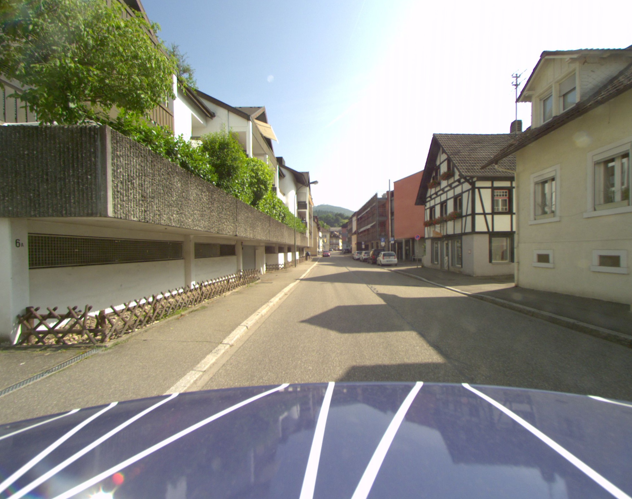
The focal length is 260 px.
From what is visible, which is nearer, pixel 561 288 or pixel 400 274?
pixel 561 288

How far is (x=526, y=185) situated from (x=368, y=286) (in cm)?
725

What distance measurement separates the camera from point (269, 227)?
14071 mm

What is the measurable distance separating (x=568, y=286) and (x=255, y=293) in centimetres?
1023

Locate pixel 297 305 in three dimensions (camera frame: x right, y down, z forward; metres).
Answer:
(-0.54, 1.75, 8.18)

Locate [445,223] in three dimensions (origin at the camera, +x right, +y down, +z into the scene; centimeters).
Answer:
(859, -172, 1666)

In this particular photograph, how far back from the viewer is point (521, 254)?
9377mm

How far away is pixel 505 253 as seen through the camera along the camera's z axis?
1398cm

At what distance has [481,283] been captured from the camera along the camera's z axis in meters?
12.3

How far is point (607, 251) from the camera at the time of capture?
20.6ft

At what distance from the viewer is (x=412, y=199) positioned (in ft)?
101

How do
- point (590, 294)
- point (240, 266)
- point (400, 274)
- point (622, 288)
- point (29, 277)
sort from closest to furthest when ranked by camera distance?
1. point (29, 277)
2. point (622, 288)
3. point (590, 294)
4. point (240, 266)
5. point (400, 274)

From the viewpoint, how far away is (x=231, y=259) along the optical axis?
13.4m

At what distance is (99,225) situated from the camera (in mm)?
3865

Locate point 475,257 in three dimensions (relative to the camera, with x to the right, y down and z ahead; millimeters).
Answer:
(8596, 414, 13404)

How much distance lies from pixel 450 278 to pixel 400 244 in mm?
25810

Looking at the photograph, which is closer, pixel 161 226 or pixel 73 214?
pixel 73 214

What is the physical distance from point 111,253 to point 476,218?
1506cm

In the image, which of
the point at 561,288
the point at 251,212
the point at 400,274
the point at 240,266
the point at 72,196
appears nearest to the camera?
the point at 72,196

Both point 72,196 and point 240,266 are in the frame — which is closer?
point 72,196

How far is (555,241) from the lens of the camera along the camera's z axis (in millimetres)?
7875

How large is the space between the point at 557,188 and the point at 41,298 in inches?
514

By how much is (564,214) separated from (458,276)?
7619mm
